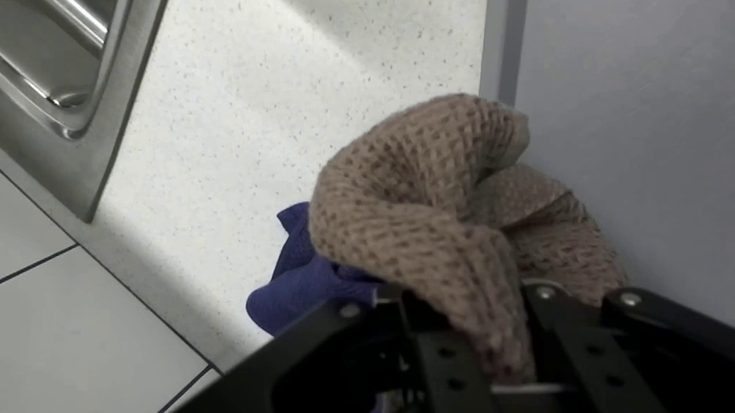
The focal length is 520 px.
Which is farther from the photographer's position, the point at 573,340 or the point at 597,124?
the point at 597,124

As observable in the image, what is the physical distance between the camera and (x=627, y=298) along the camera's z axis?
0.12 m

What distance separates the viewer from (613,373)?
0.295ft

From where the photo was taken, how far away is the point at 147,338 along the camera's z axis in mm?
534

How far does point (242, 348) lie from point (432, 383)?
0.47 meters

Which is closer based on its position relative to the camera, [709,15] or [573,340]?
[573,340]

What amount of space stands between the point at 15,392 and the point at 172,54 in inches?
12.57

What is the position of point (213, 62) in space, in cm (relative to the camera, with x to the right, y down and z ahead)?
(-12.4, -11.5, 41.6)

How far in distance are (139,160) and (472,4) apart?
1.104 feet

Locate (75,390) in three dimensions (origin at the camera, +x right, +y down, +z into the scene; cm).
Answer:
(-26.4, 16.7, 46.1)

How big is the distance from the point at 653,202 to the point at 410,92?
0.17 metres

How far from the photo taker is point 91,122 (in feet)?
1.62

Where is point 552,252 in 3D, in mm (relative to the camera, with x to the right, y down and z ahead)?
(58, 14, 163)

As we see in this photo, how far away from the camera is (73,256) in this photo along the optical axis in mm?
558

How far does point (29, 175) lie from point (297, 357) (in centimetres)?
59.3

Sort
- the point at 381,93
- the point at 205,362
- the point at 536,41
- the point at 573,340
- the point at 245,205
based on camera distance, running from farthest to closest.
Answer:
the point at 205,362 → the point at 245,205 → the point at 381,93 → the point at 536,41 → the point at 573,340

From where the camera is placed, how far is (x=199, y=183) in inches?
18.40

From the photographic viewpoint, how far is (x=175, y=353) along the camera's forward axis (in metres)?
0.54

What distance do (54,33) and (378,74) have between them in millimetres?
445

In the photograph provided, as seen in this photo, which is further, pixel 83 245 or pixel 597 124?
pixel 83 245

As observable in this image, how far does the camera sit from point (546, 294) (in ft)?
0.42

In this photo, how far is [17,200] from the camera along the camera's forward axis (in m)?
0.57

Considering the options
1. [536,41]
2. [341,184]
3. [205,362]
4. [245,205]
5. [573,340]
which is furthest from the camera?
[205,362]
